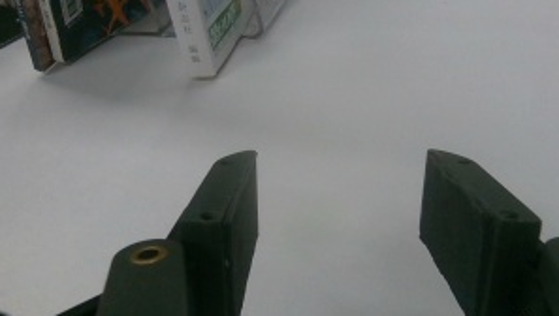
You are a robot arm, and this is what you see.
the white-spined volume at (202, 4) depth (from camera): 215 mm.
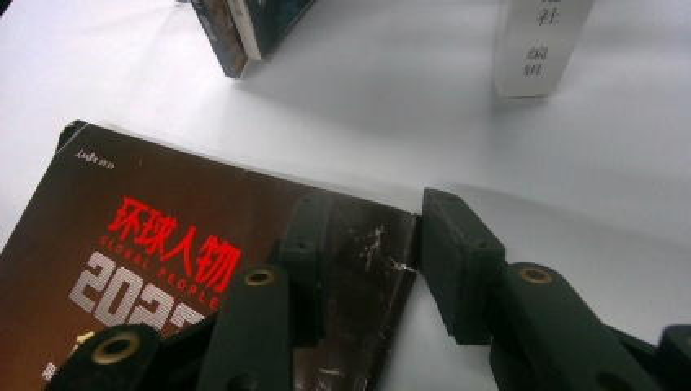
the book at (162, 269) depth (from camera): 138 mm.
